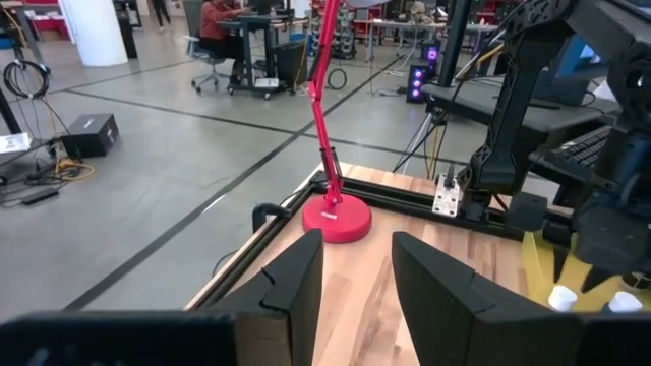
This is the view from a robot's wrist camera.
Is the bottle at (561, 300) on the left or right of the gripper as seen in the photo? Right
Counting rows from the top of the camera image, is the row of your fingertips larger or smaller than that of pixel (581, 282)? Smaller
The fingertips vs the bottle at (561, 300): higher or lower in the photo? Higher
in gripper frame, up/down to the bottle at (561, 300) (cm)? Down 22.7 centimetres
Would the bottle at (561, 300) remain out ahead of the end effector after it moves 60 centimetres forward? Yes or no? No
